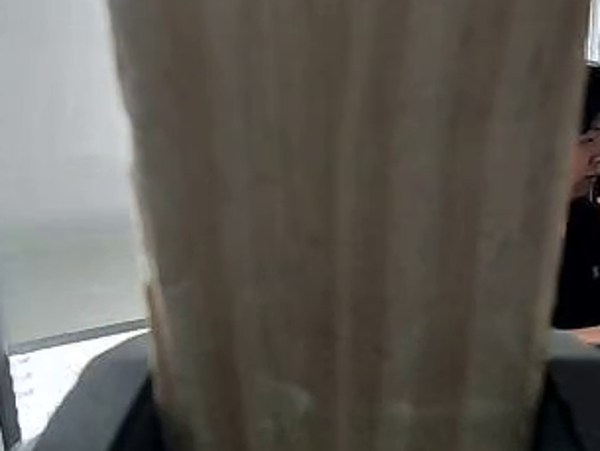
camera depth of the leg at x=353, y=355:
0.064m.
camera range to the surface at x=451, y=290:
0.062m.
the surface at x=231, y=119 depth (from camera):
0.060m.
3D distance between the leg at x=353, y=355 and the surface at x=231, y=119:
0.028m.
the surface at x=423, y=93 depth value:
0.059m.
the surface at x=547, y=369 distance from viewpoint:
0.068m.
